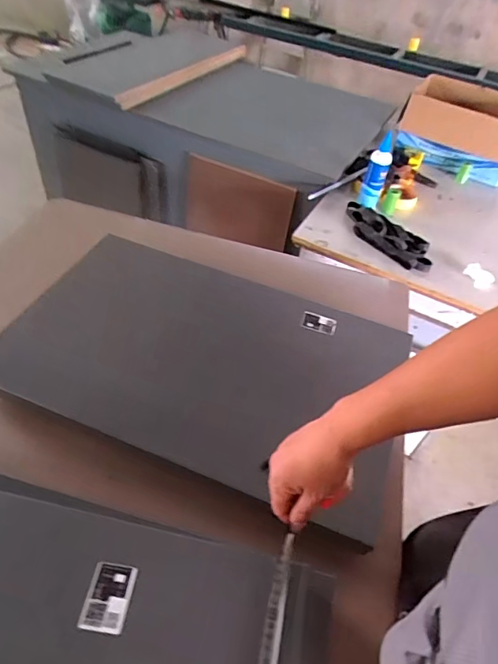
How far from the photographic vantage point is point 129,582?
18.52 inches

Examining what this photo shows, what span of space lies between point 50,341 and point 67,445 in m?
0.166

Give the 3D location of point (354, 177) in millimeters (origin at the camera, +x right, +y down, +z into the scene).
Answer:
(305, -446, 1294)

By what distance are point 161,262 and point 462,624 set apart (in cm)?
66.4

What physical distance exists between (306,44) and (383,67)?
0.461 meters

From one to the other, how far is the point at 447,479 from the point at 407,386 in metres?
1.204

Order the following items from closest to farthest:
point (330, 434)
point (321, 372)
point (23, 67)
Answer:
point (330, 434)
point (321, 372)
point (23, 67)

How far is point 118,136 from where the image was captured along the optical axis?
1.425m

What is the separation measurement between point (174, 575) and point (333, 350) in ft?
1.440

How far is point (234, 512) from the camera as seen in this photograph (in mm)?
674

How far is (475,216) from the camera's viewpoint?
4.424 feet

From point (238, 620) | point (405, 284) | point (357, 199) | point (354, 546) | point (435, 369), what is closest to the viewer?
point (435, 369)

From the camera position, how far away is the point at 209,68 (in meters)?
1.623

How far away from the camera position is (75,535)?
0.532 meters

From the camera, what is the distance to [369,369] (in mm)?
789

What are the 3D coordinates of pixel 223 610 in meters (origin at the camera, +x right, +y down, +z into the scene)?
(-0.030, 0.331, 0.534)

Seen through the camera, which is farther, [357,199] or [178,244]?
[357,199]

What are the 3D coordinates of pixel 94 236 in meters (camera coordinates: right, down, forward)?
(-0.373, -0.231, 1.082)

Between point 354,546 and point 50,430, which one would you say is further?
point 50,430

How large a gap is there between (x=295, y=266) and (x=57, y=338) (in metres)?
0.568

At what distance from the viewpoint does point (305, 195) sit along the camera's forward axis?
1264 millimetres

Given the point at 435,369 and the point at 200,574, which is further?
the point at 200,574

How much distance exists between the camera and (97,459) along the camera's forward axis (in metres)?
0.678
